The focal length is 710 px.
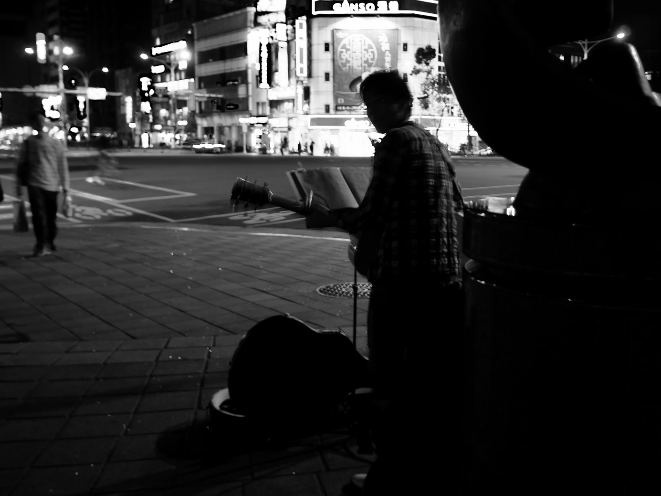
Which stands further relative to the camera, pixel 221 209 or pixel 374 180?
pixel 221 209

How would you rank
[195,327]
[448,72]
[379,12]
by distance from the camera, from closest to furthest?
[448,72], [195,327], [379,12]

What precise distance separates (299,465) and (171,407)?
1075mm

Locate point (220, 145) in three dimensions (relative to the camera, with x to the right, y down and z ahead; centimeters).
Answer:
(-1124, -1056, 7333)

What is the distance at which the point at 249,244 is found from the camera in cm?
1061

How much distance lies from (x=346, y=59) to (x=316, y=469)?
7475 cm

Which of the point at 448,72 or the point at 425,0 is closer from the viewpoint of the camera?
the point at 448,72

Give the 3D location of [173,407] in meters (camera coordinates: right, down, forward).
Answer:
(-0.91, 0.93, 4.19)

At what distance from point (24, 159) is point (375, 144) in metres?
7.51

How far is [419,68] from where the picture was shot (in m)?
72.0

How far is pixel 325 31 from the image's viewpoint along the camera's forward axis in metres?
75.7

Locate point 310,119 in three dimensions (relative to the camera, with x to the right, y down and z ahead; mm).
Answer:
(-2092, -13978, 76774)

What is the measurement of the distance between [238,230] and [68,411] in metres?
8.23

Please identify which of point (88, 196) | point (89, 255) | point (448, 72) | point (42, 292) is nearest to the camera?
point (448, 72)

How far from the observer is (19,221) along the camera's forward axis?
10.9 m

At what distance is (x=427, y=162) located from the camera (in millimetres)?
3190

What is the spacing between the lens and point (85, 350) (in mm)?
5275

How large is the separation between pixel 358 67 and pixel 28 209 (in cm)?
6334

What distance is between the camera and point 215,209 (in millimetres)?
16141

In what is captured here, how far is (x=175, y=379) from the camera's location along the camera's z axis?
4642 millimetres

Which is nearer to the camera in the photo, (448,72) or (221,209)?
(448,72)

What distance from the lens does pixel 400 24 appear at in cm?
7409

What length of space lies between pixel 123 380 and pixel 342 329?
1.85 m
